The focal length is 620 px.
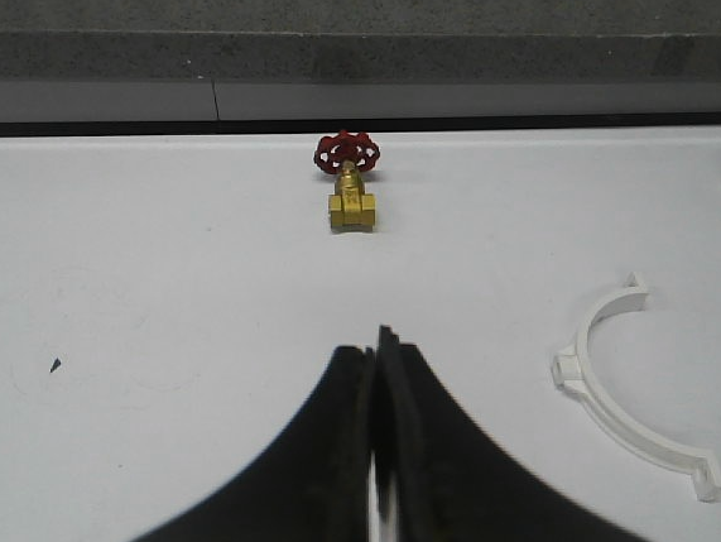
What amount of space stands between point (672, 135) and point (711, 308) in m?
0.202

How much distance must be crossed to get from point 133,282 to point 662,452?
34.6 centimetres

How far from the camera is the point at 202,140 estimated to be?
0.537 metres

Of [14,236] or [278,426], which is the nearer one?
[278,426]

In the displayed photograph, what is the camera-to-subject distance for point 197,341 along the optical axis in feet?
1.311

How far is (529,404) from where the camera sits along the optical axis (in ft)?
1.240

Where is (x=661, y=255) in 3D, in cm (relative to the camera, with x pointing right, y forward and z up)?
(22.3, 45.8, 1.1)

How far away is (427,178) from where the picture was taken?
0.513 m

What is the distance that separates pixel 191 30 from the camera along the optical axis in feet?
1.548

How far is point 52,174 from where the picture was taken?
50.1 cm

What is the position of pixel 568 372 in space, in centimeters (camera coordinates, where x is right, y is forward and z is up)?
(12.7, 38.0, -6.1)

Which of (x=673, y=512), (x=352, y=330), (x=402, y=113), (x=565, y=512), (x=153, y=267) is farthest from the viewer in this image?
(x=402, y=113)

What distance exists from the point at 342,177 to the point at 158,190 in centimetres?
14.8

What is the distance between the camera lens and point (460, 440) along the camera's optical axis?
0.082 meters

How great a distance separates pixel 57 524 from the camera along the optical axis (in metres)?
0.325

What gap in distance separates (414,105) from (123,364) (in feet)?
1.062

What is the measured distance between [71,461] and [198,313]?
113 millimetres

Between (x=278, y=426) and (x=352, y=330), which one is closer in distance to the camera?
(x=278, y=426)

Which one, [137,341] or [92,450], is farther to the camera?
[137,341]

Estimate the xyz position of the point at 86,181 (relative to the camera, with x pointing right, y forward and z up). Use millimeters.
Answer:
(-218, 498, 72)

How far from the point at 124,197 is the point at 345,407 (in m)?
0.439

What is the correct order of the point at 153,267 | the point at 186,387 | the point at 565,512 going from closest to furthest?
the point at 565,512
the point at 186,387
the point at 153,267

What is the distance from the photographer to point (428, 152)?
536 millimetres
